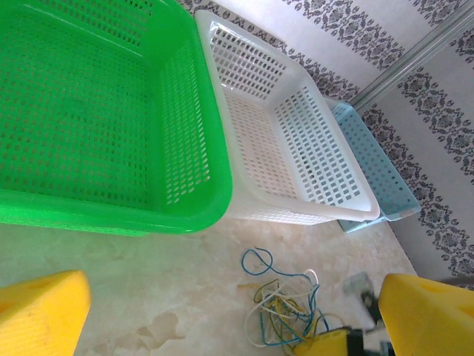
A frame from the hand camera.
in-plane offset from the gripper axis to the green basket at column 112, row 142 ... Left 14.2 cm, then down 3.8 cm.
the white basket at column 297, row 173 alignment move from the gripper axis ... Right 11.3 cm, then down 14.8 cm.
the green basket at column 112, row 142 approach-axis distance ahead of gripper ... 25.5 cm.
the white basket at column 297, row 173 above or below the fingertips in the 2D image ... Above.
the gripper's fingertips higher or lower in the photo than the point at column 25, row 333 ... Higher.
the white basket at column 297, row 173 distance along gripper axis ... 40.8 cm.
